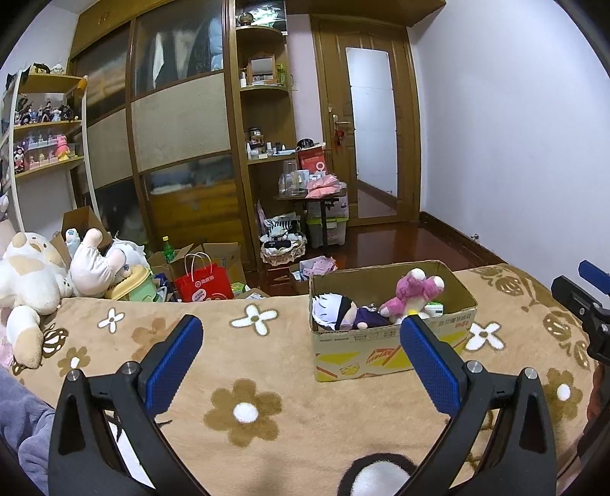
What's the spatial distance between the doll located at column 336, row 311 and the surface at column 361, row 352 (inches)? Digits only. 2.7
What's the spatial distance between the surface at column 437, row 231 and the surface at column 211, row 349 (inches)? Digits only. 82.6
What's the spatial distance between the surface at column 284, row 434 and the surface at column 471, row 274 (inches)? Digits only. 21.7
What's the spatial distance between the surface at column 139, row 98 and the surface at column 399, row 221 (inches)? Digits only. 94.1
